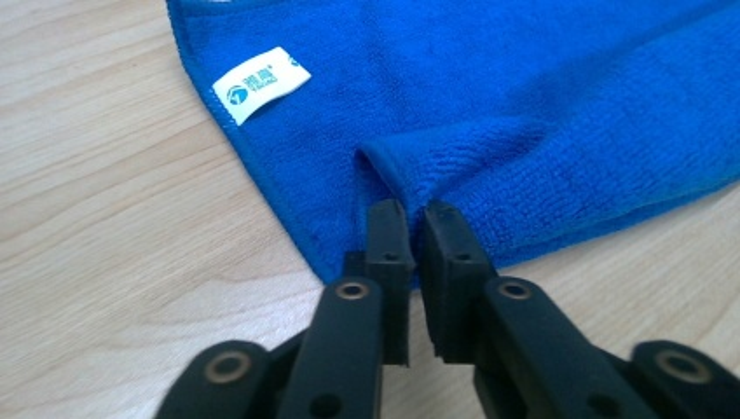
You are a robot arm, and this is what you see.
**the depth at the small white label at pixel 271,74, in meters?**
From the lens, the small white label at pixel 271,74 is about 0.150m away.

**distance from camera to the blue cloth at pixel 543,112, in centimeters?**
From where the picture was taken, the blue cloth at pixel 543,112 is about 14.1cm away.

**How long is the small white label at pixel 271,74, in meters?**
The estimated length of the small white label at pixel 271,74 is 0.034m.

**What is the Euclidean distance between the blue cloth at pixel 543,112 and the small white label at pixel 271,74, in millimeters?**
Measured point to point, the blue cloth at pixel 543,112 and the small white label at pixel 271,74 are 106mm apart.

